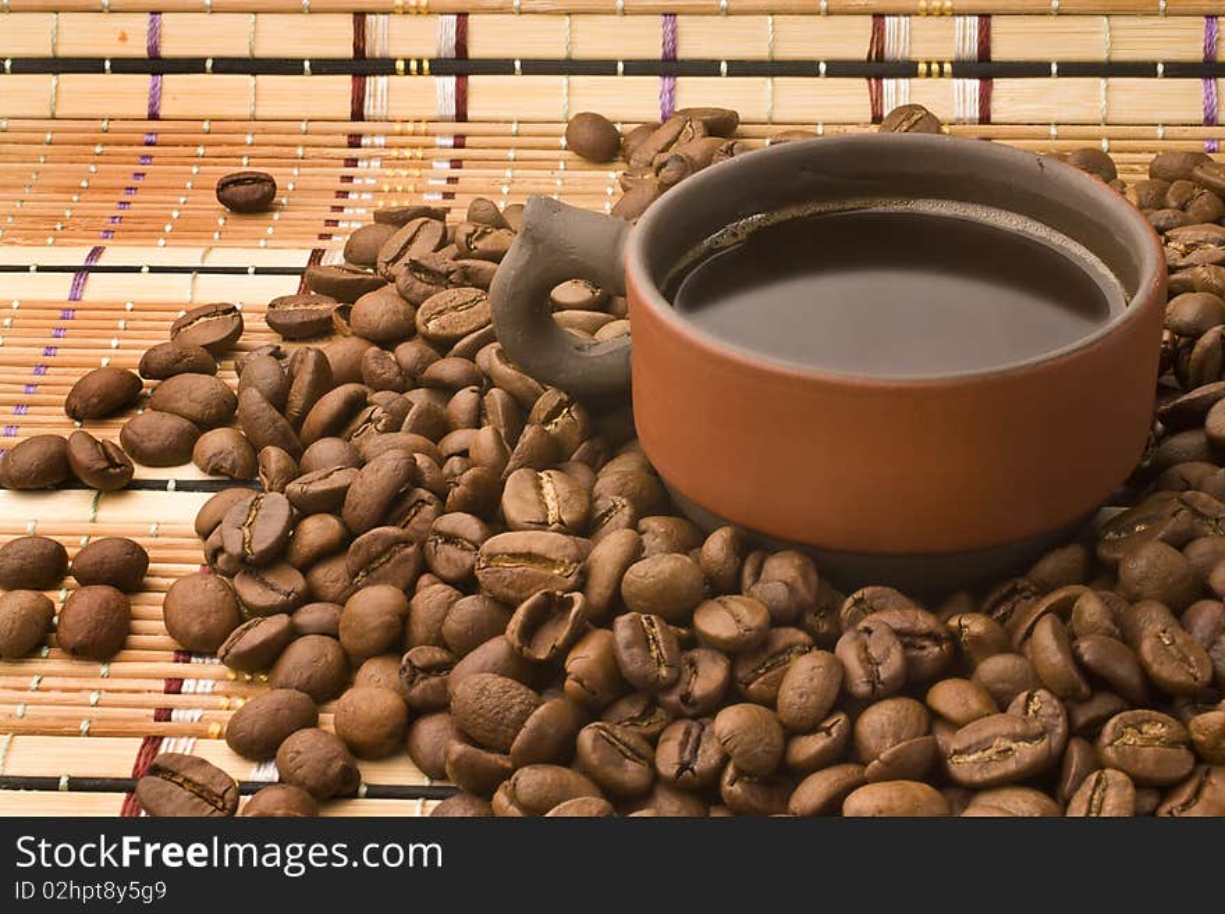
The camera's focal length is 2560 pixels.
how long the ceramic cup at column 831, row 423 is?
around 81 mm
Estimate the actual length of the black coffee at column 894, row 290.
around 59 mm
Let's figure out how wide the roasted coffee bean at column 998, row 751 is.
around 8 mm
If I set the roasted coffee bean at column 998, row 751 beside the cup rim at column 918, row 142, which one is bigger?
the cup rim
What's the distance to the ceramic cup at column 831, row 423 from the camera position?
around 306 mm
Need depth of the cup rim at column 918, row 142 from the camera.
around 345 mm
